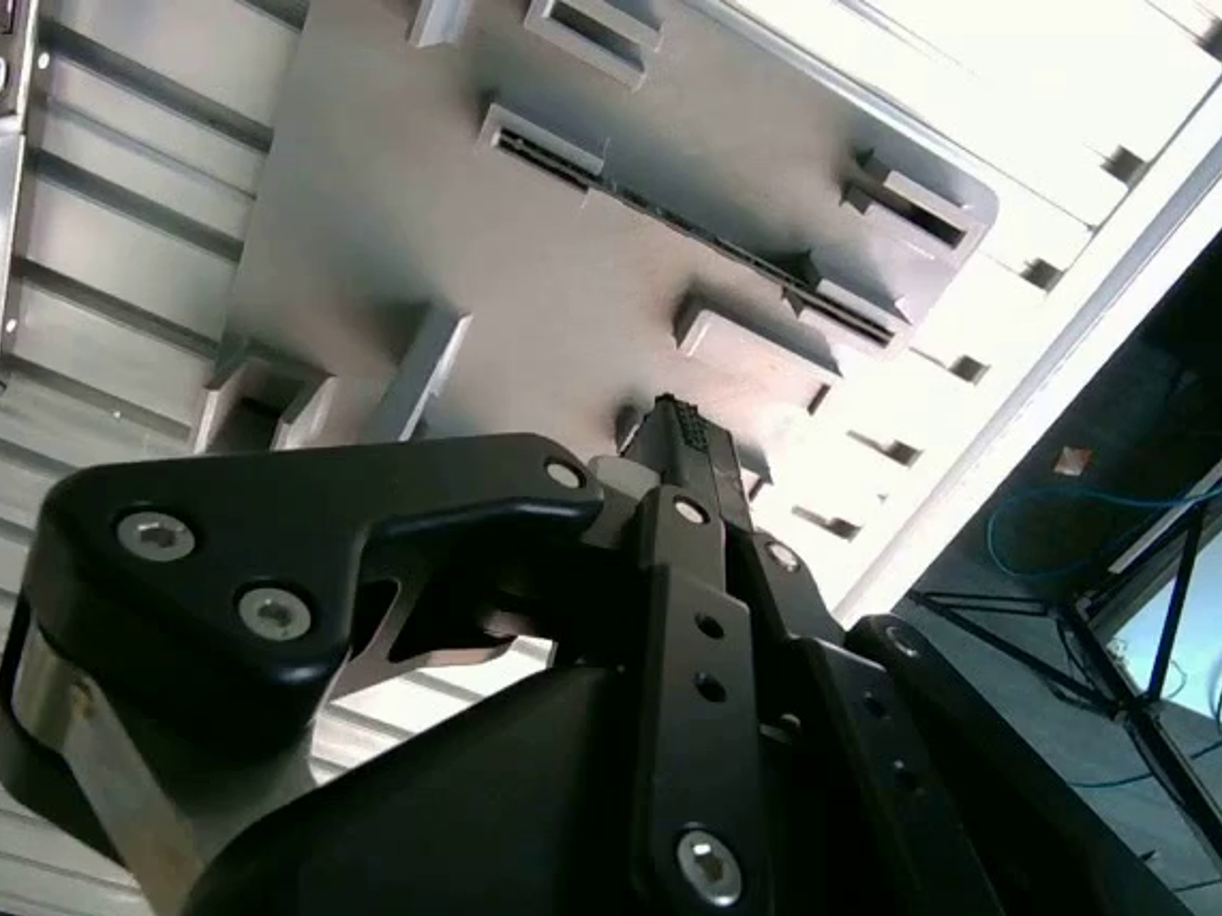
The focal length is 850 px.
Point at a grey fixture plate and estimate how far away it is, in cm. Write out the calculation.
Position in the image: (399, 212)
Edge pixels: (251, 227), (985, 227)
Size in pixels = 985 - 251 = 734 px
Actual size: about 23.2 cm
Distance = focal length * actual size / size in pixels = 850 * 23.2 / 734 = 26.9 cm
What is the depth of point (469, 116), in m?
0.258
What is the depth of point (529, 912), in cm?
6.3
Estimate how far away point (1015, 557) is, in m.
1.352
